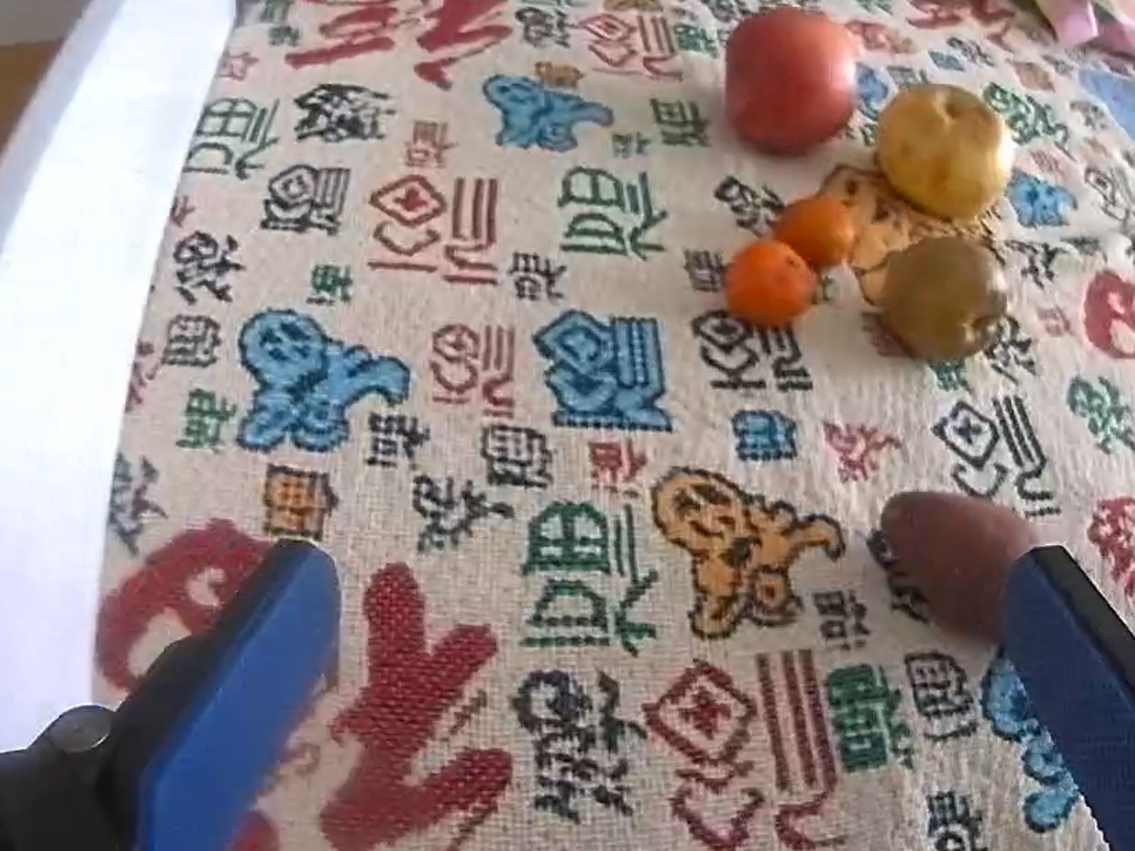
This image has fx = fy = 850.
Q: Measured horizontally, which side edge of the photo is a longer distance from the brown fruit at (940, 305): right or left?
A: left
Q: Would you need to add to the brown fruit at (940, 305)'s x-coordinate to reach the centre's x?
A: no
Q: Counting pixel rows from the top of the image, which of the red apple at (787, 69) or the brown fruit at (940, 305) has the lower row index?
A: the red apple
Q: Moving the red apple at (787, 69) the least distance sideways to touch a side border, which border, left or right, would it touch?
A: right
